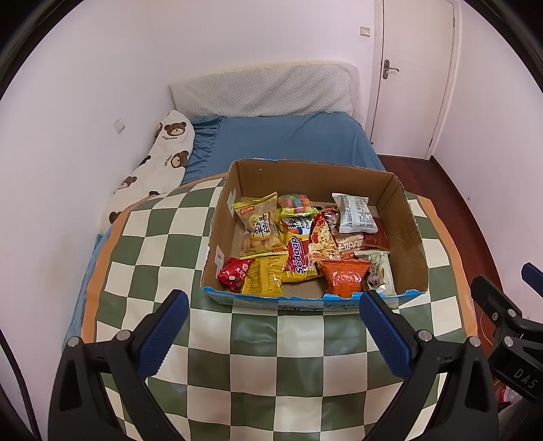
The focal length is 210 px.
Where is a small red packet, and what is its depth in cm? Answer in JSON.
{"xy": [234, 274], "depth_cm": 33.4}
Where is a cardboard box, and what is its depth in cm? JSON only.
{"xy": [406, 234], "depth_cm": 33.5}
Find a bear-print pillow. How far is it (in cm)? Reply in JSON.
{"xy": [160, 159], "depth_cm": 111.3}
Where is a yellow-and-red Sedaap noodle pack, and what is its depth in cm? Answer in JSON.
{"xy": [299, 260], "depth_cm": 35.8}
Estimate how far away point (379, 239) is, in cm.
38.6
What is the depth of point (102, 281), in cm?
34.8
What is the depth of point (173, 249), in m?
0.39
